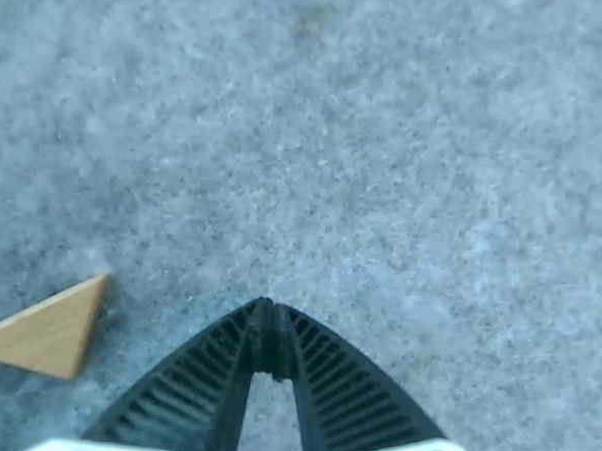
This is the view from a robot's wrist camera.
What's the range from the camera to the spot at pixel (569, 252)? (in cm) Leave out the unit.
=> 13.0
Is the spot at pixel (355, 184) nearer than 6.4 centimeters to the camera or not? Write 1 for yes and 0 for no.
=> 0
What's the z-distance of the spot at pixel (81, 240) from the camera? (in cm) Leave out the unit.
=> 13.7
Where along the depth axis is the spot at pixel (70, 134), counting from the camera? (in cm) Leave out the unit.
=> 13.8
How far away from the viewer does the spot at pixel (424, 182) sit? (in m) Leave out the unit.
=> 0.132
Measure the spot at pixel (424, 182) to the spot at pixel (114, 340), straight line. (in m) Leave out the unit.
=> 0.102
